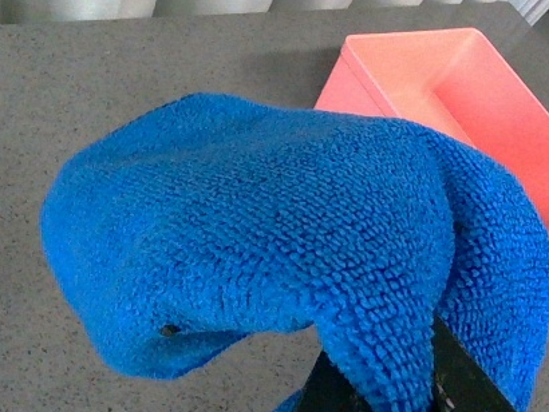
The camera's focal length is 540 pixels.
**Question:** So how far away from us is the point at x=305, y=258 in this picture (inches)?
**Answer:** 3.1 in

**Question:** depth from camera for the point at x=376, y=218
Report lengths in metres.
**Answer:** 0.085 m

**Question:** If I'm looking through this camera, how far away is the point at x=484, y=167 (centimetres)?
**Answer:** 11.9 cm

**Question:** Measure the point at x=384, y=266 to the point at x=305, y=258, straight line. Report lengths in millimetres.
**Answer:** 12 mm

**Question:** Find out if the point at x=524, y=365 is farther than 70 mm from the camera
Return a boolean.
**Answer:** true

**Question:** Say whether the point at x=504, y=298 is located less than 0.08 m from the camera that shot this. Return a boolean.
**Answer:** false

